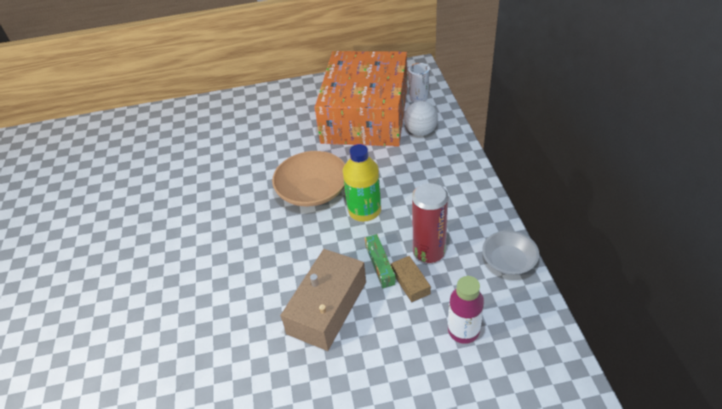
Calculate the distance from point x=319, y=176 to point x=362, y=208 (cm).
14.3 cm
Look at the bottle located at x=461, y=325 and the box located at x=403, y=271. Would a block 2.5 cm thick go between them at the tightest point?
Yes
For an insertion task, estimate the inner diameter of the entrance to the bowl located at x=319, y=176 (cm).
13.0 cm
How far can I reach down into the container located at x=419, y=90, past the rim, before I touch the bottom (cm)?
6.9 cm
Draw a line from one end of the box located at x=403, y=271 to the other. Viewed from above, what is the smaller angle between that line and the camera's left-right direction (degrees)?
65°
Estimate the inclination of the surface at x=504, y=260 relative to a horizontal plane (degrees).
0°
